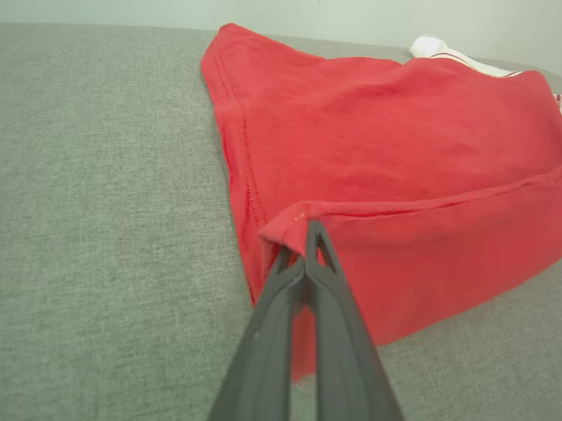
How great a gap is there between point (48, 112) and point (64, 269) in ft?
0.382

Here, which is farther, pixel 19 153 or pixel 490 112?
pixel 490 112

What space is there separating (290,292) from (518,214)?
0.219 metres

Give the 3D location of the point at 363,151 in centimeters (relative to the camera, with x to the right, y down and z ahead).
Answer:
(6.5, -4.6, 21.5)

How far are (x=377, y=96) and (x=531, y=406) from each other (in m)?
0.257

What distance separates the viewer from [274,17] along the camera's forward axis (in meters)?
0.474

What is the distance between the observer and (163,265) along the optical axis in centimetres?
14.2

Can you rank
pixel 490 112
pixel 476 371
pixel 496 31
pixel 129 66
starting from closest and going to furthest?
pixel 476 371, pixel 129 66, pixel 490 112, pixel 496 31

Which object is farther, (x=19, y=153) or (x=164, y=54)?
(x=164, y=54)

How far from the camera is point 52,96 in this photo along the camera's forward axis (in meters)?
0.199

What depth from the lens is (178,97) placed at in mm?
216

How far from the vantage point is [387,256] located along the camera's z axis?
162 mm

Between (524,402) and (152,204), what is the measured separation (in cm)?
23.3

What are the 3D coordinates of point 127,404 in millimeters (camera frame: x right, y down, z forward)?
(-61, 78, 112)

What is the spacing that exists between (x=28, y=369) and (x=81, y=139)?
0.127 meters

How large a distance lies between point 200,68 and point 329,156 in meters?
0.139

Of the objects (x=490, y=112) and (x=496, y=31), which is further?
(x=496, y=31)

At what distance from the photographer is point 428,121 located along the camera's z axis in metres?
0.254

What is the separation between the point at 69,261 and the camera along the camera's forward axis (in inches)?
5.39

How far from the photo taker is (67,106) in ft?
0.640

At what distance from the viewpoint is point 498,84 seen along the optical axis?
0.325m

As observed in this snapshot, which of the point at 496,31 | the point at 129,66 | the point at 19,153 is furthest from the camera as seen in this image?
the point at 496,31

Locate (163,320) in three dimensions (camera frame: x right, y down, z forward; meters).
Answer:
(-0.053, 0.050, 0.129)
